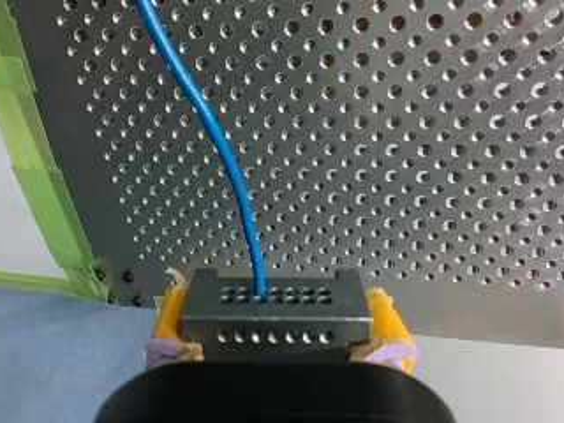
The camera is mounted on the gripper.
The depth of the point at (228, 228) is 42.0 centimeters.
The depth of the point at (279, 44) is 32.7 centimeters.
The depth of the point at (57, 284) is 52.2 centimeters.
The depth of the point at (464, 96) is 32.1 centimeters.
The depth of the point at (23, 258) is 50.4 centimeters.
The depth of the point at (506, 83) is 31.1 centimeters.
